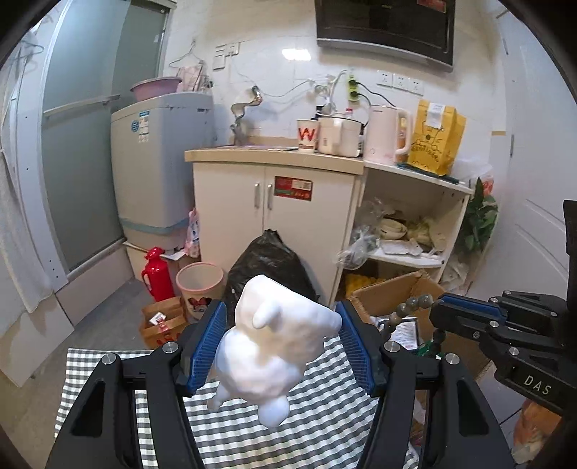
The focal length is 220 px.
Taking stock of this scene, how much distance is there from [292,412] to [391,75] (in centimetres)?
136.3

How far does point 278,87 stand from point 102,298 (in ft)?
5.358

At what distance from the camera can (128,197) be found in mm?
972

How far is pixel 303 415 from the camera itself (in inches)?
10.48

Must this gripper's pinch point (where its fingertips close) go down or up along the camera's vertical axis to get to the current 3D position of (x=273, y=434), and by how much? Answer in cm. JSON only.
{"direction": "down", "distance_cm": 23.5}

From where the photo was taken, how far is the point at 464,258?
91.2cm

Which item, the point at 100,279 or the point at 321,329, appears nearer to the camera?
the point at 321,329

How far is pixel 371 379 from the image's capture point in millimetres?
64

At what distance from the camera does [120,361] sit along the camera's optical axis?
0.062 meters

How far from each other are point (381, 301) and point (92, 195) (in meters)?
1.394

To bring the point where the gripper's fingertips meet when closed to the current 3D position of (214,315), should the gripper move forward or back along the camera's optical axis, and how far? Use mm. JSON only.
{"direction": "back", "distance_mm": 32}

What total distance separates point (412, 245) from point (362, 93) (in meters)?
0.793

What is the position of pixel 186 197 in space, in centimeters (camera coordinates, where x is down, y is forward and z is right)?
(-25.3, 102.8, -46.8)

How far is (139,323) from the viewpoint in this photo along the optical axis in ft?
3.214

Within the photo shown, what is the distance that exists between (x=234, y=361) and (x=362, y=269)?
48.57 inches

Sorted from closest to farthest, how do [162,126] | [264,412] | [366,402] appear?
[264,412], [366,402], [162,126]

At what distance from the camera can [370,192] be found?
1.103 metres

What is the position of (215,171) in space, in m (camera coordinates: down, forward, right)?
(-0.323, 0.883, -0.275)

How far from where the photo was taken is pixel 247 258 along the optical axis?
89.5cm

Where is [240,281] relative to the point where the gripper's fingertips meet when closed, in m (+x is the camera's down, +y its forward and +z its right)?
(0.103, 0.758, -0.159)

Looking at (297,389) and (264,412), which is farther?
(297,389)

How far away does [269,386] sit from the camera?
8.2 cm

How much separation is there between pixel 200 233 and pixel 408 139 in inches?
40.27

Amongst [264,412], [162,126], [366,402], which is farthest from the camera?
[162,126]

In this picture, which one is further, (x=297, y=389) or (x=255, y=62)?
(x=255, y=62)

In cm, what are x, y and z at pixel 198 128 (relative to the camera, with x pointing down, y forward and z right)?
(-62.1, 98.2, -42.5)

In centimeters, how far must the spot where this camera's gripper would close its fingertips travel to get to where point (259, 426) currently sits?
25.8
